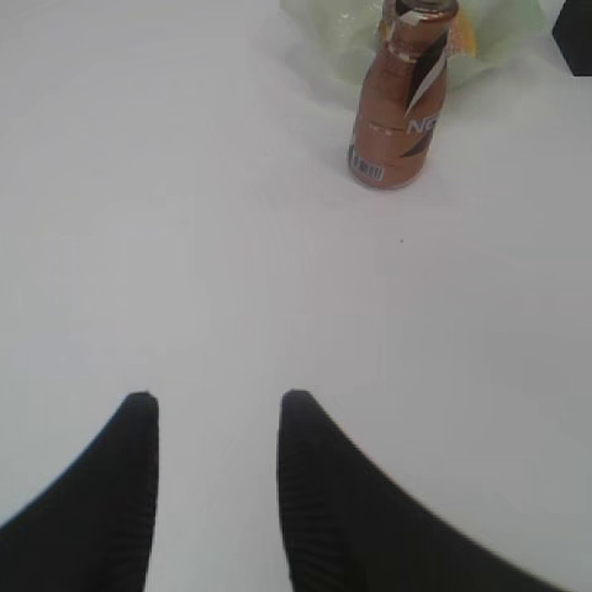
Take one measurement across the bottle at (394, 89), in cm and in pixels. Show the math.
Physical span ≈ 5.5 cm
Opposite edges: (364, 82), (443, 100)
Span in pixels = √((443 - 364)² + (100 - 82)²) = 81 px
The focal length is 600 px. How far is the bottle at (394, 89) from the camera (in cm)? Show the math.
Depth = focal length · physical span / span in pixels = 600 · 5.5 / 81 = 40.7 cm
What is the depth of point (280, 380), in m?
0.389
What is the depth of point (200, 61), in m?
0.598
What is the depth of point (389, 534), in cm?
7.2
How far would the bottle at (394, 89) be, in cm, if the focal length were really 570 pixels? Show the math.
Depth = focal length · physical span / span in pixels = 570 · 5.5 / 81 = 38.7 cm
